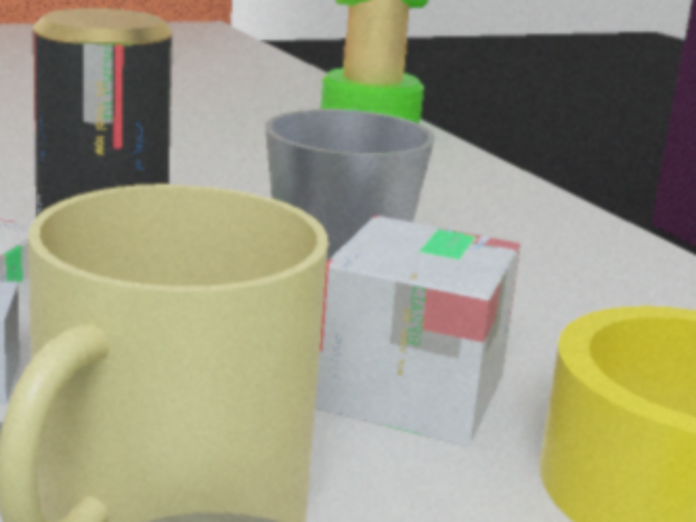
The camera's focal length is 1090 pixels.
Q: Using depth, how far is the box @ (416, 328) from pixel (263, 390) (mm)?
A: ~103 millimeters
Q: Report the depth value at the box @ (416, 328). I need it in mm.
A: ~392 millimeters
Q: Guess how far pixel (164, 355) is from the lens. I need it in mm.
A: ~286 millimeters
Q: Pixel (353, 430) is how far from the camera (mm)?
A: ~406 millimeters
